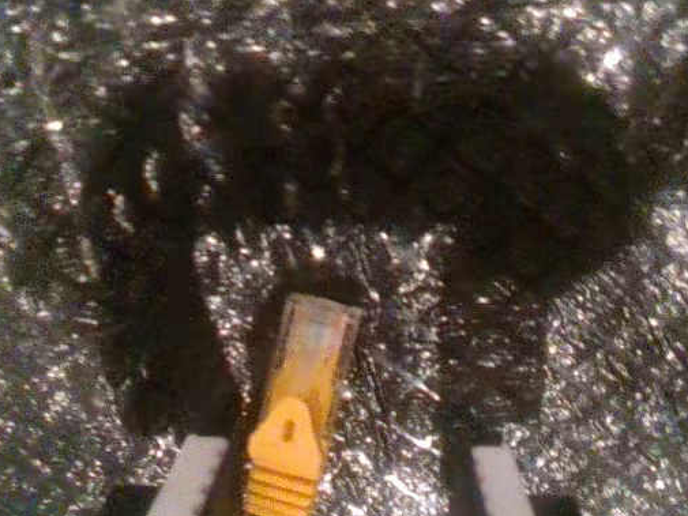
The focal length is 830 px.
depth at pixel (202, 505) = 10.7 cm.
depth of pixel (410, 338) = 13.7 cm.
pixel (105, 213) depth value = 12.5 cm.
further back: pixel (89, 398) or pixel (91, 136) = Pixel (89, 398).
